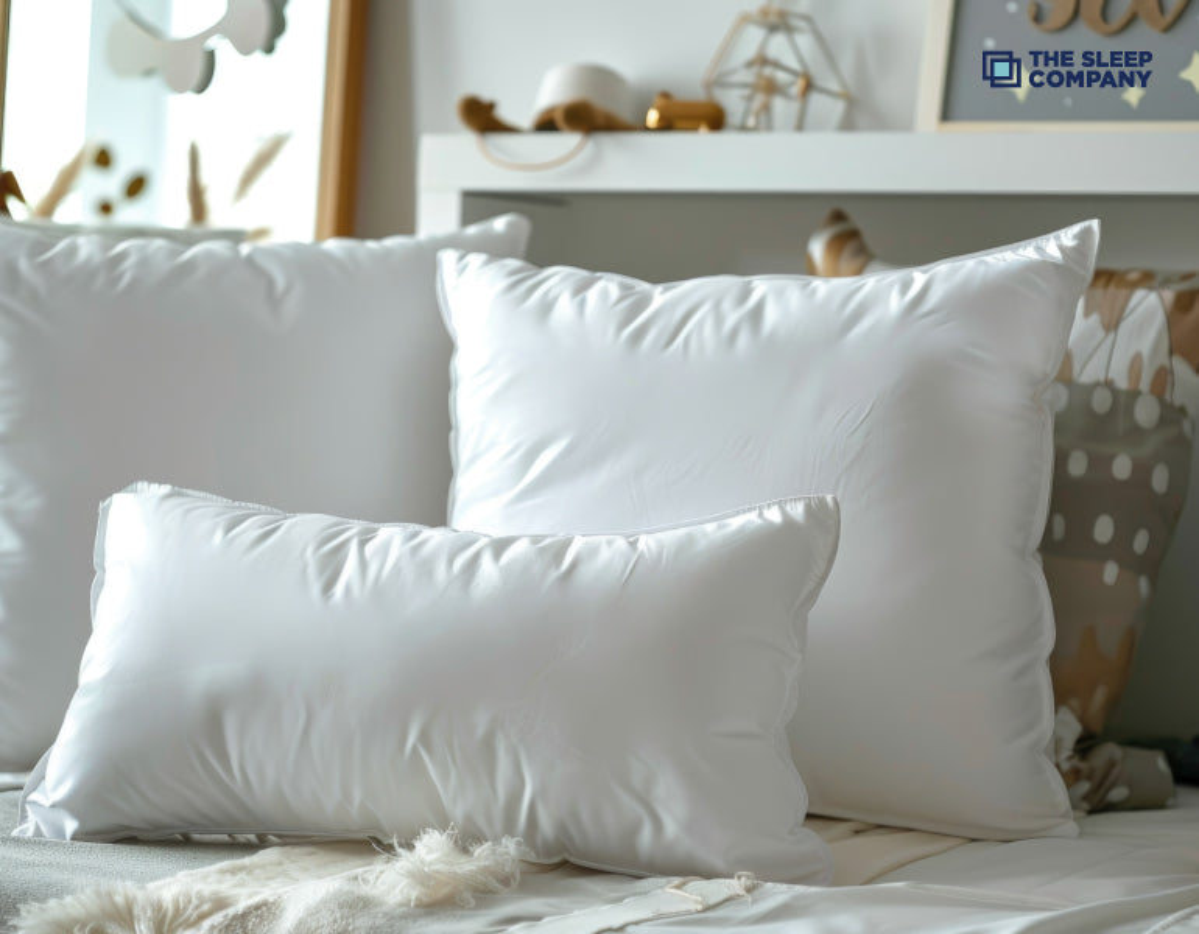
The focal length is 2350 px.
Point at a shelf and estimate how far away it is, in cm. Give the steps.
Location: (830, 162)
Edge pixels: (425, 162), (1198, 162)
Size in pixels = 1198 - 425 = 773 px
Actual size ≈ 71.7 cm
Depth = focal length × actual size / size in pixels = 2350 × 71.7 / 773 = 218.0 cm
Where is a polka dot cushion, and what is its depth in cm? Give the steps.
Location: (1101, 486)
Edge pixels: (1097, 276), (1134, 804)
Size in pixels = √((1134 - 1097)² + (804 - 276)²) = 529 px
Actual size ≈ 42.8 cm
Depth = focal length × actual size / size in pixels = 2350 × 42.8 / 529 = 190.1 cm
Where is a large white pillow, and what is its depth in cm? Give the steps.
Location: (443, 684)
Edge pixels: (81, 677), (791, 696)
Size in pixels = √((791 - 81)² + (696 - 677)²) = 710 px
Actual size ≈ 48.9 cm
Depth = focal length × actual size / size in pixels = 2350 × 48.9 / 710 = 161.9 cm
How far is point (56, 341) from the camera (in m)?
1.89
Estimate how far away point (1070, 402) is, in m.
1.91
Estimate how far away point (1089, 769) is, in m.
1.86
